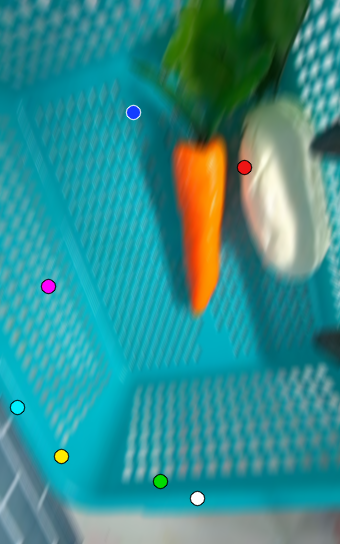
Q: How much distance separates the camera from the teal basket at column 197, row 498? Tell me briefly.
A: The teal basket at column 197, row 498 sits about 237 mm away.
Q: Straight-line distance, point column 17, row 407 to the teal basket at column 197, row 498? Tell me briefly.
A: Around 136 mm, point to point.
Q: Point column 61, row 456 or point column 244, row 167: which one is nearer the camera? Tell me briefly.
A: Looks like point column 244, row 167.
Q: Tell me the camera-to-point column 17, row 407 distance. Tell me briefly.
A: Looks like 225 mm.
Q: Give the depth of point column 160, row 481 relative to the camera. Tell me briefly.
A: I'd say 250 mm.
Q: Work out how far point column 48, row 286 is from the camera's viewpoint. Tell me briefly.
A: Looks like 256 mm.
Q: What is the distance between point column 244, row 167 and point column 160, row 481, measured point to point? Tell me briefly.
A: Around 239 mm, point to point.
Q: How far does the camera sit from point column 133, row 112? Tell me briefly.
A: Depth: 233 mm.
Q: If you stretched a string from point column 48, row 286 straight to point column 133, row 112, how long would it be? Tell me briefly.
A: I'd say 154 mm.
